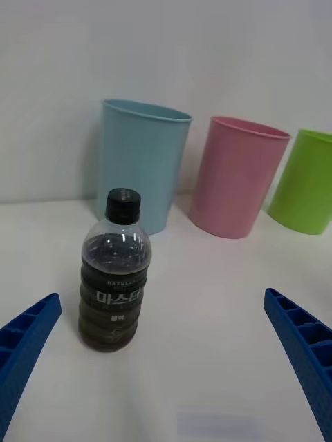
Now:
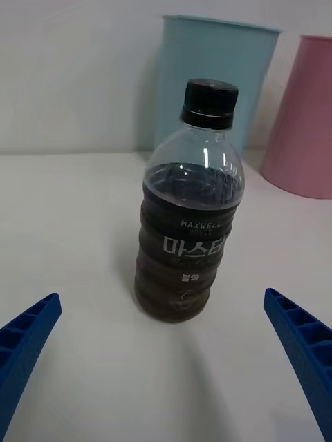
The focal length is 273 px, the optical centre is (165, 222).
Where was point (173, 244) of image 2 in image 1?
[103, 296]
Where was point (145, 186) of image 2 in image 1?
[82, 256]
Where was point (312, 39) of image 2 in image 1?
[216, 122]
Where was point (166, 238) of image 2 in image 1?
[98, 292]
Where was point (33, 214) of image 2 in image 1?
out of view
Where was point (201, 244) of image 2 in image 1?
[122, 295]
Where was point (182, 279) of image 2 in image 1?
[112, 319]
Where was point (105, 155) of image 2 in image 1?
[54, 203]
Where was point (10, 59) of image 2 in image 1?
out of view
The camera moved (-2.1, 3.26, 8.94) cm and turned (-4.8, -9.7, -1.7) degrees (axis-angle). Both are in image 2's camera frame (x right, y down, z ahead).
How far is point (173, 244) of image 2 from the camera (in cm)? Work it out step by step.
In image 1: (103, 296)
Lens distortion: small
Corrected for the turn = (103, 296) rotated by (4.8, 9.7, 1.7) degrees = (149, 269)
Parallax in y = 269 - 244 = 25 px
Pixels from centre = 269 - 222 = 47 px
Depth = (focal length × move down - pixels from centre × move ahead) / parallax = (273 × 3.26 - 47 × 8.94) / 25 = (889.98 - 420.18) / 25 = 469.8 / 25 = 18.8 cm
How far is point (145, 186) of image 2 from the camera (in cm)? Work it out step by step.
In image 1: (82, 256)
Lens distortion: small
Corrected for the turn = (82, 256) rotated by (4.8, 9.7, 1.7) degrees = (130, 230)
Parallax in y = 230 - 186 = 44 px
Pixels from centre = 230 - 222 = 8 px
Depth = (focal length × move down - pixels from centre × move ahead) / parallax = (273 × 3.26 - 8 × 8.94) / 44 = (889.98 - 71.52) / 44 = 818.46 / 44 = 18.6 cm
